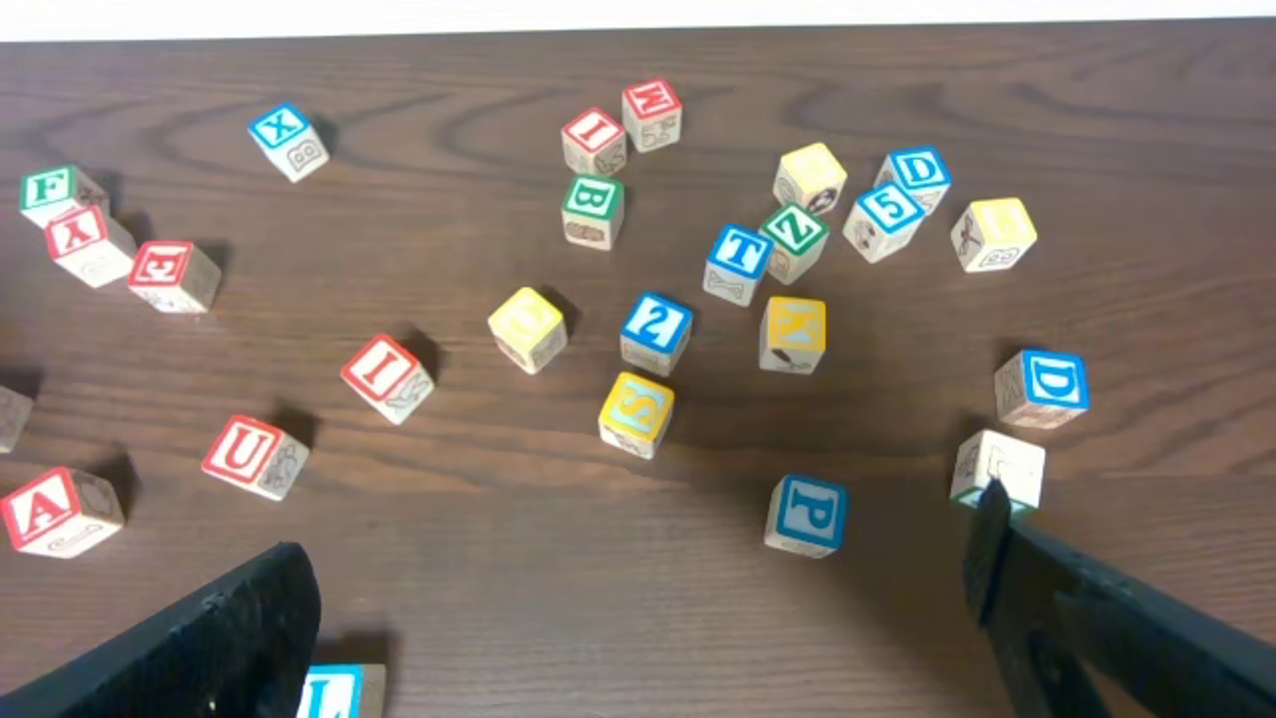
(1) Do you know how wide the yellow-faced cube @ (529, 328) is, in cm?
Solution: 3.8 centimeters
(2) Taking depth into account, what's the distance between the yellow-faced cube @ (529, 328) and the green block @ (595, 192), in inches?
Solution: 3.8 inches
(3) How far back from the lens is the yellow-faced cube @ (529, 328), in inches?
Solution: 13.4 inches
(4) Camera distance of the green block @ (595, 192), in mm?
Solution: 381 millimeters
